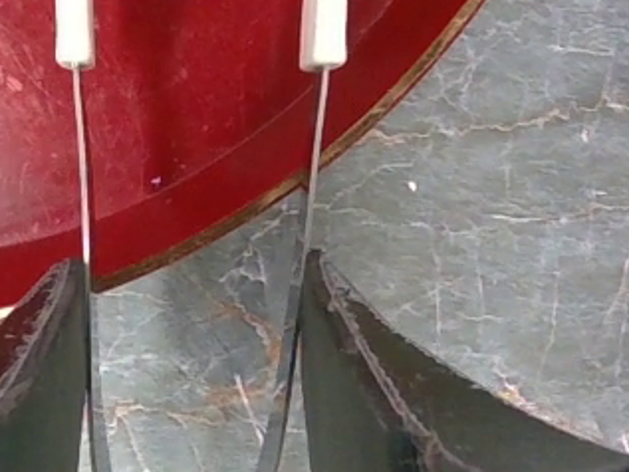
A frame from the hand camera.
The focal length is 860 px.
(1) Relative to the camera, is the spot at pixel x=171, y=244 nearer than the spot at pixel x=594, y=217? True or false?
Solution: True.
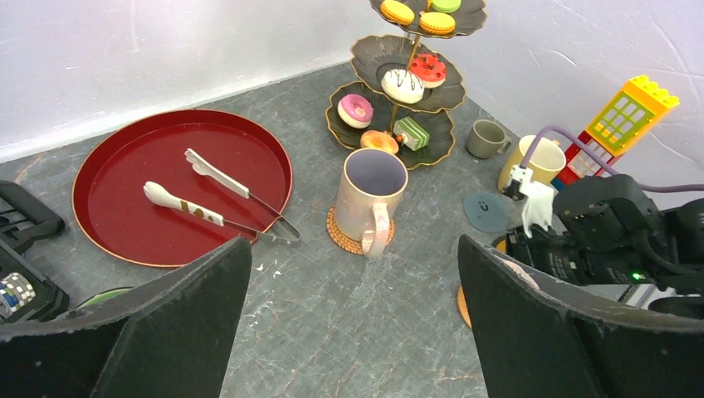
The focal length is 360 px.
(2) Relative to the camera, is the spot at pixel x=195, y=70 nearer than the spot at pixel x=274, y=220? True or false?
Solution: False.
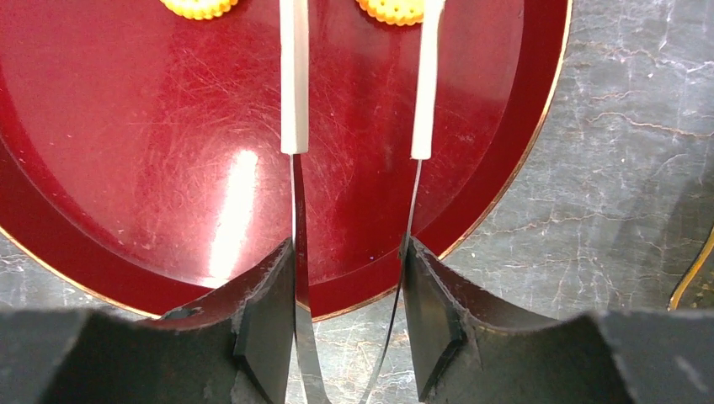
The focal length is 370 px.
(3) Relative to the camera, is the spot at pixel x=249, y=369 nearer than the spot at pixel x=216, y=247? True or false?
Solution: True.
